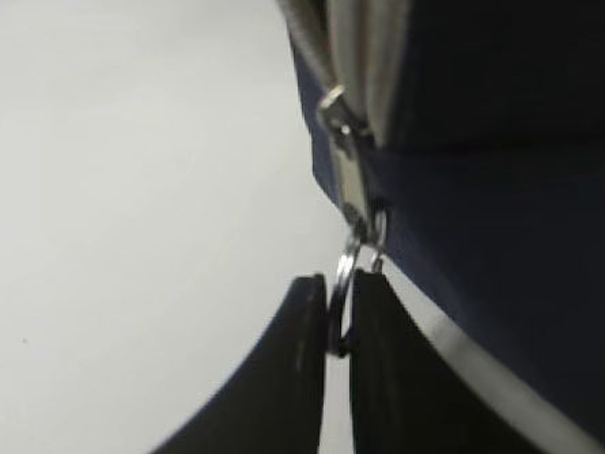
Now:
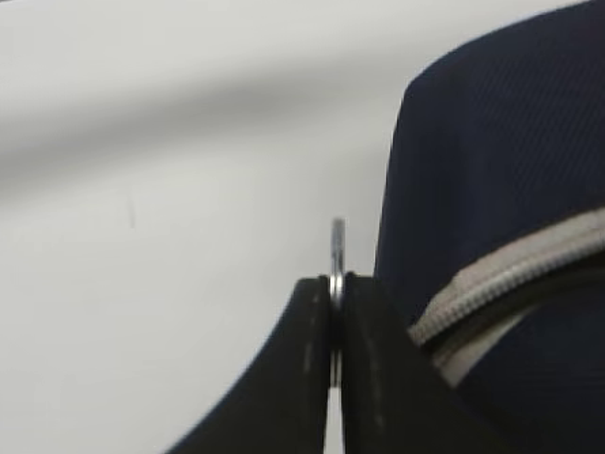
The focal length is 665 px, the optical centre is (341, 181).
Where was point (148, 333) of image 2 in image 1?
[11, 176]
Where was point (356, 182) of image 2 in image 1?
out of view
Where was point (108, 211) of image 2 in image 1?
out of view
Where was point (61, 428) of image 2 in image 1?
out of view
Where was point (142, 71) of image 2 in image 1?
out of view
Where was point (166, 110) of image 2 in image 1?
out of view
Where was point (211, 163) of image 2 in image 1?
out of view
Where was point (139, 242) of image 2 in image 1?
out of view
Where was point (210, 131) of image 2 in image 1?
out of view
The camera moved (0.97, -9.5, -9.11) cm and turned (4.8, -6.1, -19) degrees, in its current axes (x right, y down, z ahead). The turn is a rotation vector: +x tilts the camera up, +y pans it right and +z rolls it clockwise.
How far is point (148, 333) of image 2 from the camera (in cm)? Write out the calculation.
Same point in image 1: (11, 176)
Lens distortion: small
With the camera's turn undone = (11, 176) rotated by (-4.8, 6.1, 19) degrees = (104, 139)
Parallax in y = 139 - 333 = -194 px
Pixels from centre = 139 - 181 = -42 px
Depth = (focal length * move down - pixels from centre * move ahead) / parallax = (665 * (-9.5) - (-42) * (-9.11)) / (-194) = (-6317.5 - 382.62) / (-194) = -6700.12 / (-194) = 34.5 cm
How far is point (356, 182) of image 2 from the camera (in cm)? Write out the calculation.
Same point in image 1: out of view, so can't triangulate
Depth by eye: about 43.0 cm
